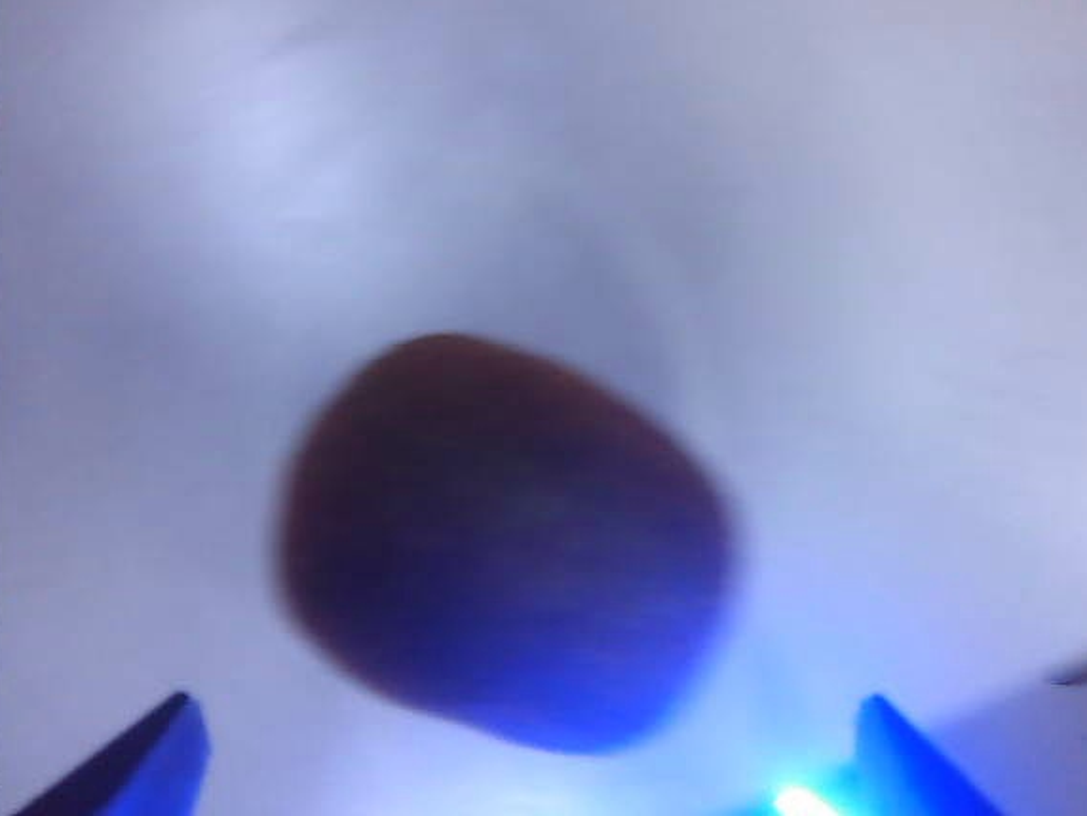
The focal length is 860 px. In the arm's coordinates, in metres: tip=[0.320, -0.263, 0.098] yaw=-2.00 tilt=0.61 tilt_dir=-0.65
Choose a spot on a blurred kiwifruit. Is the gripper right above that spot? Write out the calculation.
Blurred kiwifruit: pixel (504, 541)
Spot straight below the gripper: (503, 591)
Error right in the image ≈ 0.000 m
Error up in the image ≈ 0.010 m
Image right, in the arm's axes = (cos(yaw), sin(yaw)) = (cos(-2.00), sin(-2.00)) = (-0.416, -0.909)
Image up, in the arm's axes = (-sin(yaw), cos(yaw)) = (0.909, -0.416)
Move = error right * image right + error up * image up = 0.000 * (-0.416, -0.909) + 0.010 * (0.909, -0.416) = (0.009, -0.004) m
Goal = tip + move = (0.320, -0.263) + (0.009, -0.004) = (0.329, -0.267) m
Distance to move = sqrt(0.009^2 + (-0.004)^2) = 0.010 m
Lined up (within 0.02 m)? 0.010 < 0.02, so yes
